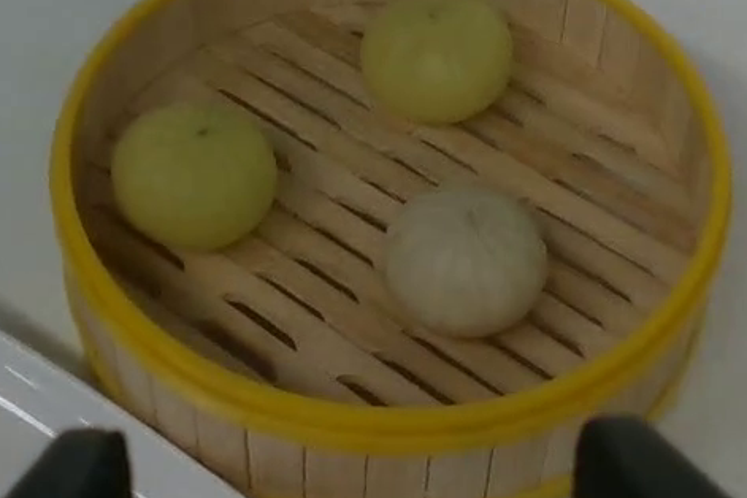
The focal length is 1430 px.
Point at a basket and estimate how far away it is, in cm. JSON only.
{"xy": [387, 430], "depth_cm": 40.1}
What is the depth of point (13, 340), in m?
0.48
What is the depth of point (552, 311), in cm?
47.1
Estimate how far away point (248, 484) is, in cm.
44.1
